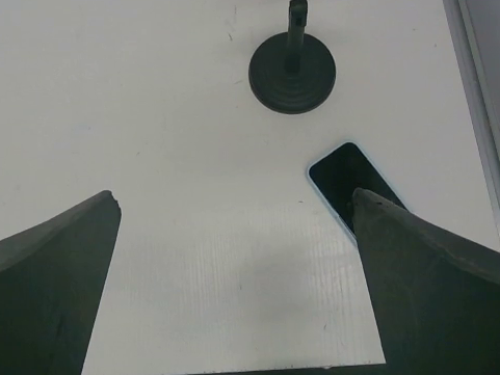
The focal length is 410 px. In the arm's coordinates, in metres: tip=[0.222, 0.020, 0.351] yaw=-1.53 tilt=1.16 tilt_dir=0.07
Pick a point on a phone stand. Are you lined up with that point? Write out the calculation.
Phone stand: at (293, 71)
Spot straight below the gripper: (259, 241)
Error right in the image ≈ 0.047 m
Error up in the image ≈ 0.207 m
Image right, in the arm's axes = (cos(yaw), sin(yaw)) = (cos(-1.53), sin(-1.53)) = (0.041, -0.999)
Image up, in the arm's axes = (-sin(yaw), cos(yaw)) = (0.999, 0.041)
Move = error right · image right + error up · image up = 0.047 · (0.041, -0.999) + 0.207 · (0.999, 0.041) = (0.209, -0.038) m
Target = tip + move = (0.222, 0.020) + (0.209, -0.038) = (0.431, -0.018) m
Length of the move = √(0.209² + (-0.038)²) = 0.212 m
Lined up (within 0.02 m)? 0.212 ≥ 0.02, so no
